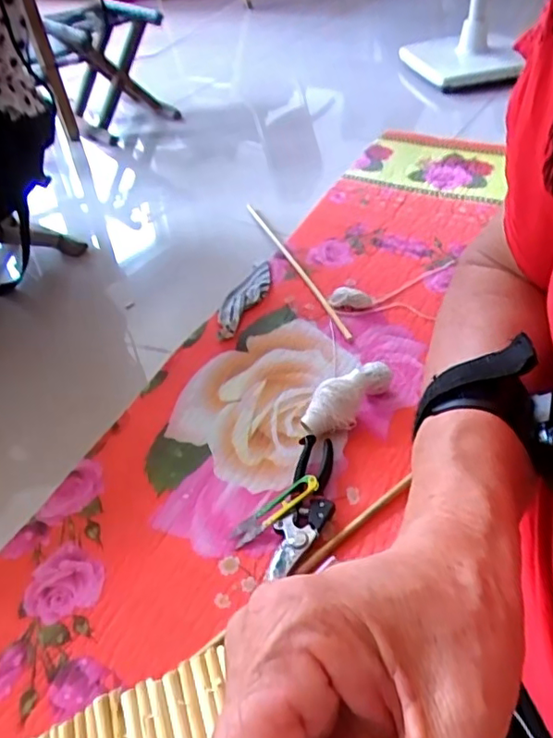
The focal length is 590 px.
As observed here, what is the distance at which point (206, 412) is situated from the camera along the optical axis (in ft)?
2.765

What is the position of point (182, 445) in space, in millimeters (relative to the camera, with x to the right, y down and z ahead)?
(-125, 102, 789)

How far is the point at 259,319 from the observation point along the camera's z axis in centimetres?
97.2

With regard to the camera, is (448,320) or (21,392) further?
(21,392)

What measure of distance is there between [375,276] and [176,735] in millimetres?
855

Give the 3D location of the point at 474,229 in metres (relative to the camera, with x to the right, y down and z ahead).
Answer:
(0.395, -0.277, 1.175)

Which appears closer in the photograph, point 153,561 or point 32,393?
point 153,561

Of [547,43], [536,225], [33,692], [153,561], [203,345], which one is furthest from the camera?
[203,345]

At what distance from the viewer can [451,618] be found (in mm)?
160

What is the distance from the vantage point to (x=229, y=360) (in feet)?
3.015

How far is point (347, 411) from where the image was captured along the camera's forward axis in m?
0.759

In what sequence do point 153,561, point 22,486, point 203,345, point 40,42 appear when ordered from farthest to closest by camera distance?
point 22,486 > point 40,42 > point 203,345 > point 153,561

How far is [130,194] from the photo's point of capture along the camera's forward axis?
2.006 metres

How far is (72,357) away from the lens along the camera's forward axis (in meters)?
1.317

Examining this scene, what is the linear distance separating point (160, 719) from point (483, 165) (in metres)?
1.380

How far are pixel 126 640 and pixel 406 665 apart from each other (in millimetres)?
537

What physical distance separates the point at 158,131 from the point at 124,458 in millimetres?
1443

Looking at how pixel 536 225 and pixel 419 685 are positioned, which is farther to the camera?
pixel 536 225

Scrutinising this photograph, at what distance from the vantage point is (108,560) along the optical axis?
0.674 metres

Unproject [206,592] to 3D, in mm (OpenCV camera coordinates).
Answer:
(-76, 242, 640)

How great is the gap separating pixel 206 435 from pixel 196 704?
481 millimetres

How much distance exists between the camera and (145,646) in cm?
60.2

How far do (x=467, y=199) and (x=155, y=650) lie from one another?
3.564 feet
